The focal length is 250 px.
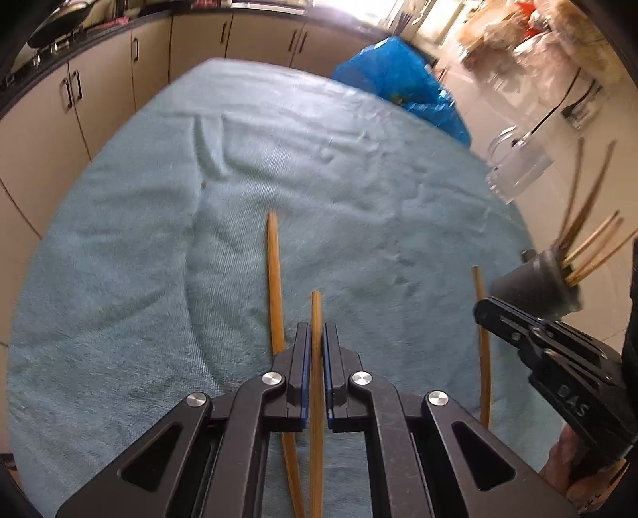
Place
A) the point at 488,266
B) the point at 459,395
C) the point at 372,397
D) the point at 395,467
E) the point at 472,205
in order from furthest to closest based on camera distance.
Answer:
the point at 472,205 → the point at 488,266 → the point at 459,395 → the point at 372,397 → the point at 395,467

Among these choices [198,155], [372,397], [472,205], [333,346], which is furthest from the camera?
[472,205]

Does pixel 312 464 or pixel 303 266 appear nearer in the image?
pixel 312 464

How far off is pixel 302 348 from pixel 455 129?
683 millimetres

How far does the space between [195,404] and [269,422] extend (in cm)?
2.4

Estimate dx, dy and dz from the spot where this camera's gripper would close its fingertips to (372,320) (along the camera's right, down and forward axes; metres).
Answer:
(0.040, 0.003, 0.038)

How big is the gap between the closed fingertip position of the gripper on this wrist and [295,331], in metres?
0.02

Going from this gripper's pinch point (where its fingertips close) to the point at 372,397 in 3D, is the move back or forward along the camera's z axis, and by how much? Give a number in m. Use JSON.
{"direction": "back", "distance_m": 0.063}

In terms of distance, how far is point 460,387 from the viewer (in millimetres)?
165

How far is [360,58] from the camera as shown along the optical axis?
0.45 metres

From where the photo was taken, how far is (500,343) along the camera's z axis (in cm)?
20.4

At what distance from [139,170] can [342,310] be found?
206 mm

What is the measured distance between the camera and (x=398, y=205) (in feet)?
0.78

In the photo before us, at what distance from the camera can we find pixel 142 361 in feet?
0.35

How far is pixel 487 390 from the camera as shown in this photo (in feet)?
0.55

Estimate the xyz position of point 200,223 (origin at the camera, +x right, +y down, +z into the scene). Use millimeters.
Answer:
(-82, -31, 159)

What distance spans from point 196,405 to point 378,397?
0.06m

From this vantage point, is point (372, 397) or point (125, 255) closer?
point (372, 397)

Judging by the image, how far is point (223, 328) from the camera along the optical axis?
5.27 inches

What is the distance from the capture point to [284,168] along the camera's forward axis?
21.0 centimetres

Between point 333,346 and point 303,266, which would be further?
point 303,266

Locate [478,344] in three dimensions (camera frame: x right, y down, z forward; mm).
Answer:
(158, 76, 192)

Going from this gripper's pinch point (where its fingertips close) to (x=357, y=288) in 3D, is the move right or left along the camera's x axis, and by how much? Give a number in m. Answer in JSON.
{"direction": "right", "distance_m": 0.030}

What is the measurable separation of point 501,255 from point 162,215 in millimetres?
401

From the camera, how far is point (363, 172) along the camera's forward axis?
24.5 cm

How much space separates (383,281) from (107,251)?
20.9 cm

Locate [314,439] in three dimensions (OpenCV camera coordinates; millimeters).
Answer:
(-1, 97, 113)
